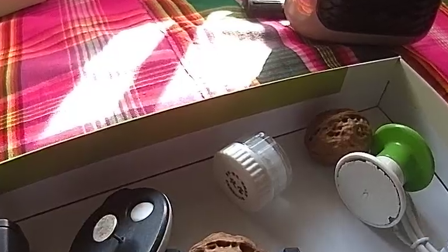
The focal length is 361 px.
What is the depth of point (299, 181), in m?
0.156
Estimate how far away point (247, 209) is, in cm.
14.1
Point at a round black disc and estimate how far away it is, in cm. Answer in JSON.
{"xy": [117, 245], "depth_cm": 11.1}
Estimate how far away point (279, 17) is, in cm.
24.4
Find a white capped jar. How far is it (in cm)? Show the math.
Pixel: (252, 169)
Endpoints: (236, 142), (271, 201)
Size in the image = sqrt((271 - 236)^2 + (201 - 142)^2) = 69 px
Actual size ≈ 2.5 cm
Depth = focal length * actual size / size in the image = 361 * 2.5 / 69 = 13.1 cm
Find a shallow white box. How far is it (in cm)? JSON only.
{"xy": [125, 145], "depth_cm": 13.0}
